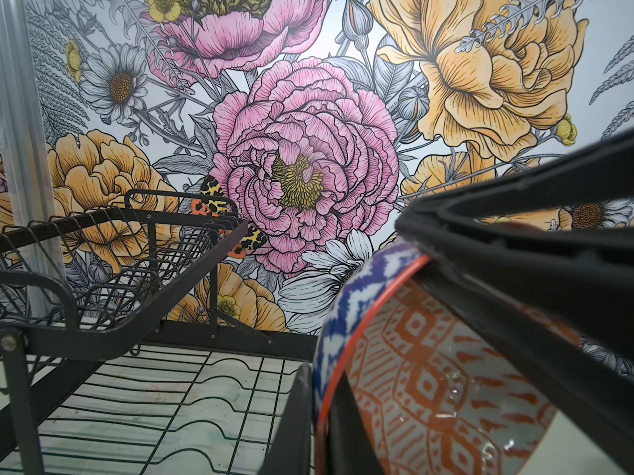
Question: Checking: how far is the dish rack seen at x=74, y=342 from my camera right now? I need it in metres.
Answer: 0.144

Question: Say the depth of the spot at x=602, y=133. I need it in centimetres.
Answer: 41.9

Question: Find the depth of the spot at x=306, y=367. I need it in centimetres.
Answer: 9.4

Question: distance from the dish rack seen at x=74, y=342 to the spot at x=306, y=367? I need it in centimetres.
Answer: 13.3

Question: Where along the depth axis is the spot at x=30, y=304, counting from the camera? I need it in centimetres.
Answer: 53.1

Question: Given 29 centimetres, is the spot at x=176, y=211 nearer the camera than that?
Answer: nope

